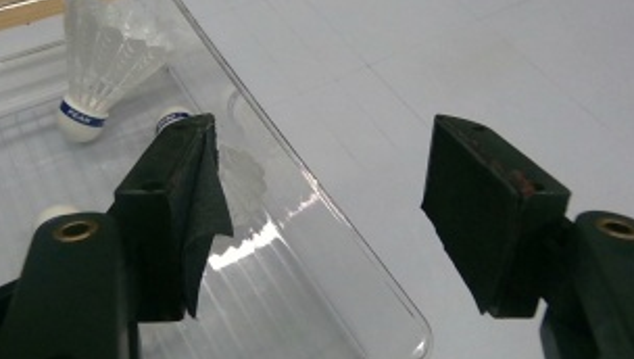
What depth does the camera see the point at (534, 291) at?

around 8.6 cm

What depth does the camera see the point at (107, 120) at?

around 28.0 cm

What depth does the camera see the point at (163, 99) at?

around 29.6 cm

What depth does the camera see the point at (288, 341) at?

around 22.2 cm

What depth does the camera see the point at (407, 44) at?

around 35.7 cm

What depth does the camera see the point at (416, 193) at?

around 28.1 cm

